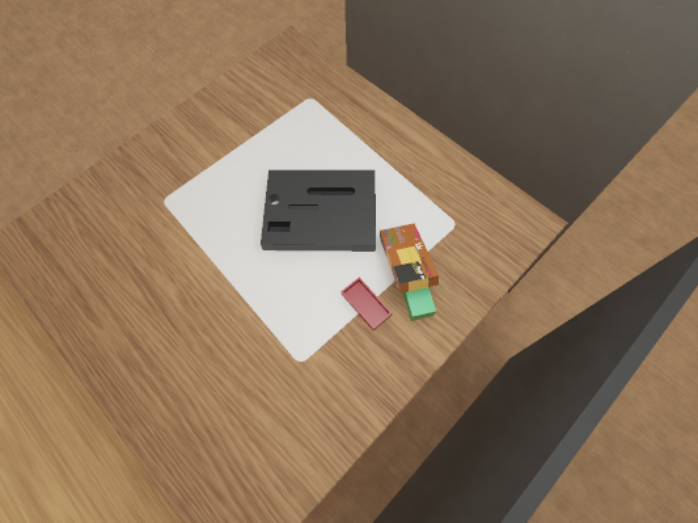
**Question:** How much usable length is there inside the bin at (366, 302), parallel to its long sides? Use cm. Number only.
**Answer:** 8.2

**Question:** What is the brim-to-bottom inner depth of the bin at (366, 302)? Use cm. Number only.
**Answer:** 1.2

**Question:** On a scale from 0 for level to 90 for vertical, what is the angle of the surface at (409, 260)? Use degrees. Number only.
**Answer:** 21

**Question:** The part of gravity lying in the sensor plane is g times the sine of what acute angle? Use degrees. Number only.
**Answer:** 23

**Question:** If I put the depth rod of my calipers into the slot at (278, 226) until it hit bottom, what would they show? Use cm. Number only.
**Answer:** 2.1

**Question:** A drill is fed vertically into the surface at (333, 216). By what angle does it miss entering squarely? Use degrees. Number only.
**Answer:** 0

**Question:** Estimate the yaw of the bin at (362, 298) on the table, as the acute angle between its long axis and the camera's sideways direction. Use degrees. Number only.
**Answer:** 50

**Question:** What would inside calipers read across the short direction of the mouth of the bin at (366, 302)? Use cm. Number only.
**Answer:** 3.7

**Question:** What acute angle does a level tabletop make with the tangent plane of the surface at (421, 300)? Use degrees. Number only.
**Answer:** 0

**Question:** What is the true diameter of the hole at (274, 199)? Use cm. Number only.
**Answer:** 2.3

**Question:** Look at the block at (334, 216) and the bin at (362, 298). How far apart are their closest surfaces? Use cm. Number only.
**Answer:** 5.7

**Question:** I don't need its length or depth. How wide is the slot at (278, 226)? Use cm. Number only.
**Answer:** 2.1

